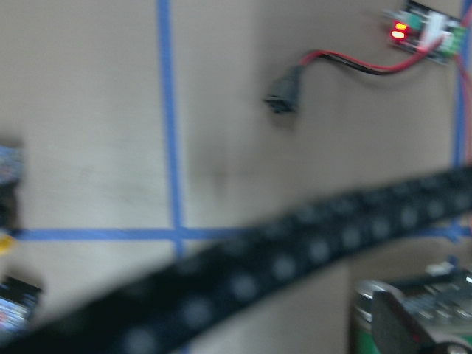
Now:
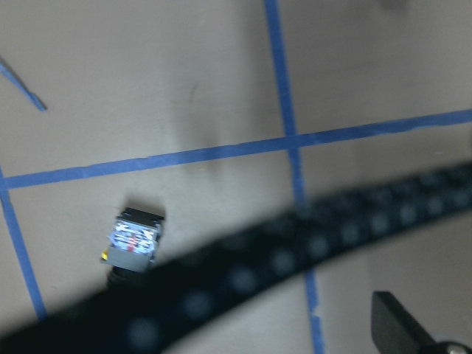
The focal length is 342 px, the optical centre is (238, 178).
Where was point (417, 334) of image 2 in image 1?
on the gripper
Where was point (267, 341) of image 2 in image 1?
out of view
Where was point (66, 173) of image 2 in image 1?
out of view
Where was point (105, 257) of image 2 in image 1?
out of view
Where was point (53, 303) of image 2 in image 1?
out of view
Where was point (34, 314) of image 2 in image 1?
out of view
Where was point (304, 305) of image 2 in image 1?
out of view
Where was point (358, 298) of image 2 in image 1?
out of view
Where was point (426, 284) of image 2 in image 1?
out of view
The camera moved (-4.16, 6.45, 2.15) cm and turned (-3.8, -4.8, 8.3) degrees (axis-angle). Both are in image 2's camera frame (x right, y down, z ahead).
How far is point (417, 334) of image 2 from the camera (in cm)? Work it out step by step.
In image 1: it moves with the camera, so can't triangulate
Depth by eye ≈ 11.0 cm
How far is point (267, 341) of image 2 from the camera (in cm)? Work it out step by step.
In image 1: out of view, so can't triangulate
Depth by eye ≈ 31.5 cm
